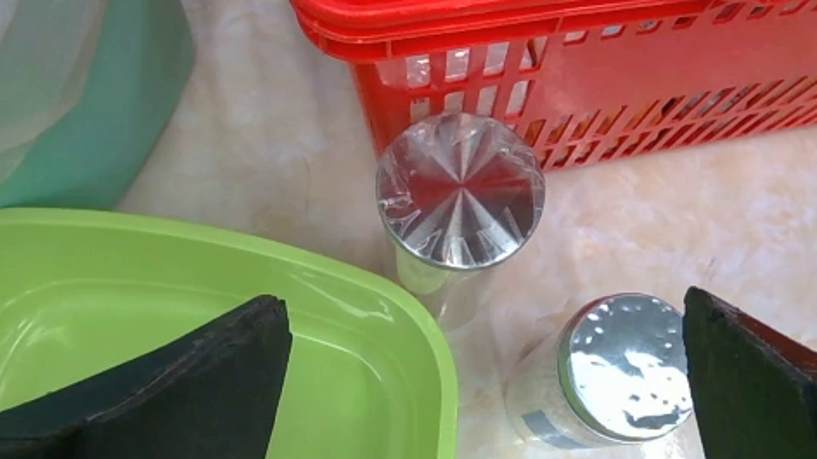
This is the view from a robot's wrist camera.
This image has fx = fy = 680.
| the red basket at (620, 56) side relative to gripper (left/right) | Right. |
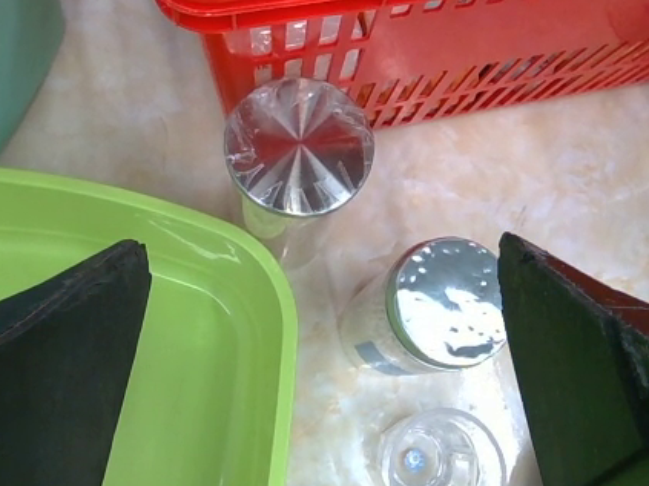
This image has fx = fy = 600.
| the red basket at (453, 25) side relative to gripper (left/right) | Right. |
